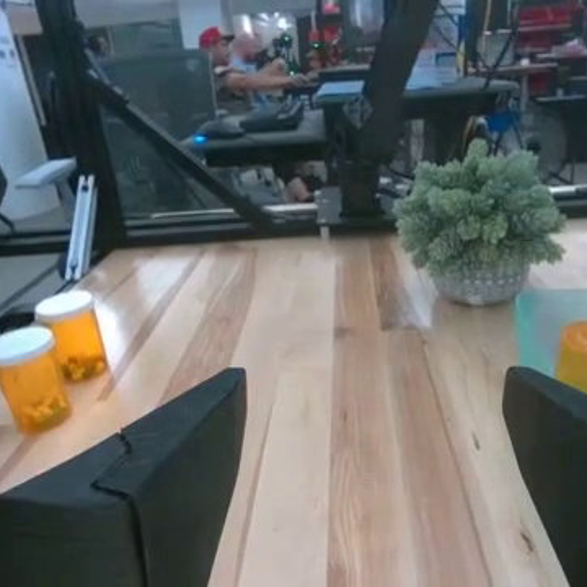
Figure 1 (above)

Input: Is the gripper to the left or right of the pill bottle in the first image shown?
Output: right
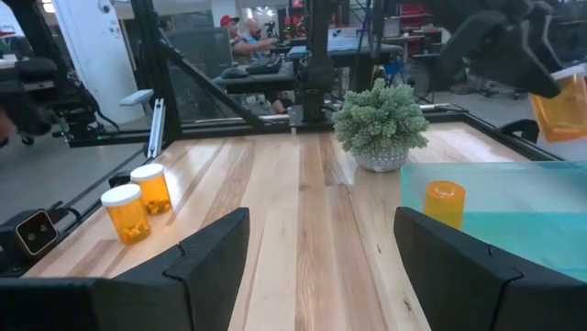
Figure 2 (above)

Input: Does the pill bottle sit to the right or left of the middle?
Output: left
